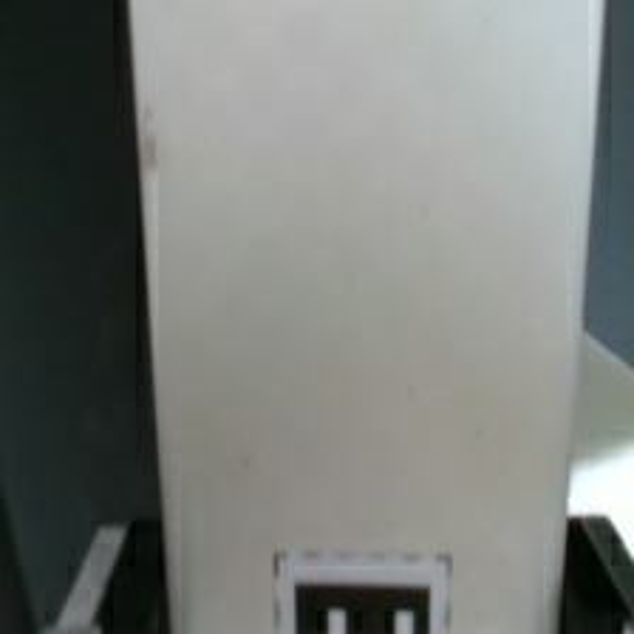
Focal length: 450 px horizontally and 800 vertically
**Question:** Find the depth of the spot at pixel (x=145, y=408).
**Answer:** Along the camera's viewing axis, the spot at pixel (x=145, y=408) is 10.8 in out.

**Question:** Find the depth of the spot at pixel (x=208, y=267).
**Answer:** Along the camera's viewing axis, the spot at pixel (x=208, y=267) is 2.6 in out.

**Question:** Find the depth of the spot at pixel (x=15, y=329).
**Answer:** Along the camera's viewing axis, the spot at pixel (x=15, y=329) is 10.5 in out.

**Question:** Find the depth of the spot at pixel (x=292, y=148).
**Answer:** Along the camera's viewing axis, the spot at pixel (x=292, y=148) is 2.5 in out.

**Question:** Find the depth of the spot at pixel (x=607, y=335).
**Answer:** Along the camera's viewing axis, the spot at pixel (x=607, y=335) is 10.6 in out.

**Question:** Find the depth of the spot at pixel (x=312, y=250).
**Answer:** Along the camera's viewing axis, the spot at pixel (x=312, y=250) is 2.5 in out.

